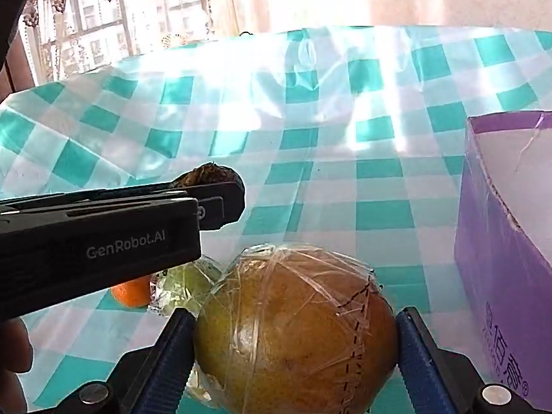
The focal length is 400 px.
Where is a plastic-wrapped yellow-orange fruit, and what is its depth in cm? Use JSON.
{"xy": [294, 332], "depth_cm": 9.8}
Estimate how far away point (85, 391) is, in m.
0.071
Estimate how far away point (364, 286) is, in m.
0.107
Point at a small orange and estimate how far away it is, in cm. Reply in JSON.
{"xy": [132, 294], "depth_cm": 30.5}
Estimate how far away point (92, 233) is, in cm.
9.2
